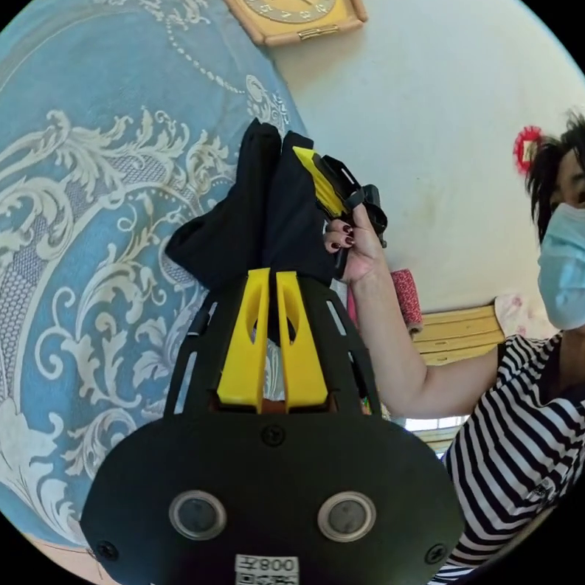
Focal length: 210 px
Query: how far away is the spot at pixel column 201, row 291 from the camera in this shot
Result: 0.184m
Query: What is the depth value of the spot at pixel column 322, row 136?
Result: 0.682m
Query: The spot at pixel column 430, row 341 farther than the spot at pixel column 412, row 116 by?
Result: 1.161m
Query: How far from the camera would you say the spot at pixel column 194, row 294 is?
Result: 0.176m
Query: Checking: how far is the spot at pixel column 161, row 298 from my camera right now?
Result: 0.140m
